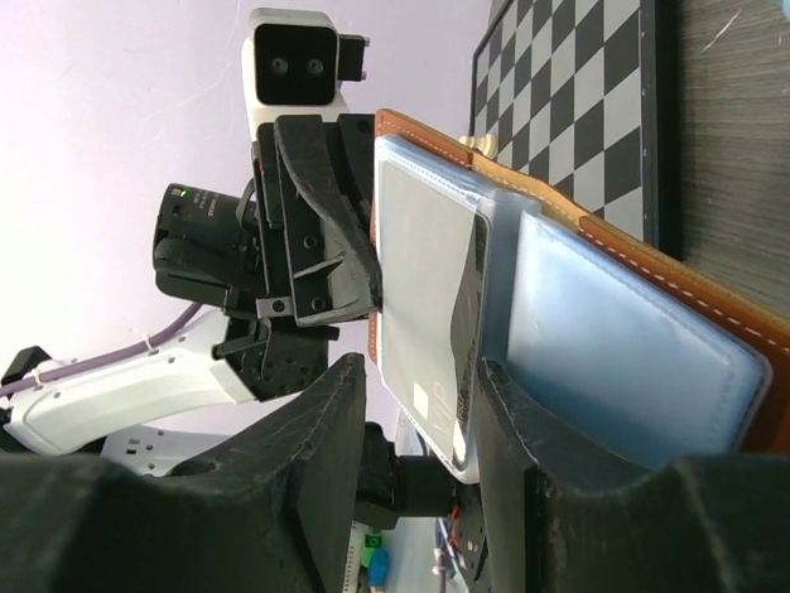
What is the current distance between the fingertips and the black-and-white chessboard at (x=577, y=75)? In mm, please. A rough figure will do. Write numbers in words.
Three hundred two millimetres.

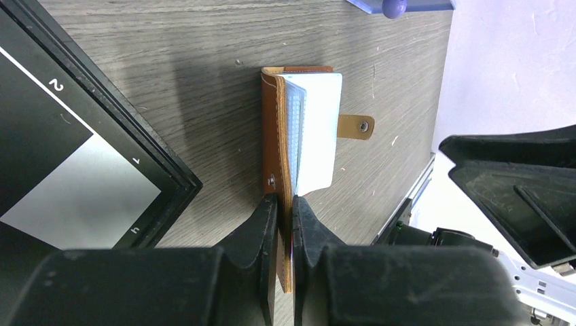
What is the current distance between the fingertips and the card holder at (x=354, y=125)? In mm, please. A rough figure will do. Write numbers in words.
One hundred twenty-four millimetres.

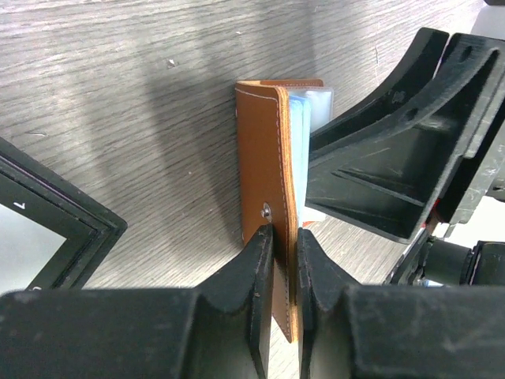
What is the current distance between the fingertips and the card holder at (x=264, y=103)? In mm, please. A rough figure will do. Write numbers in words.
Fifty-five millimetres.

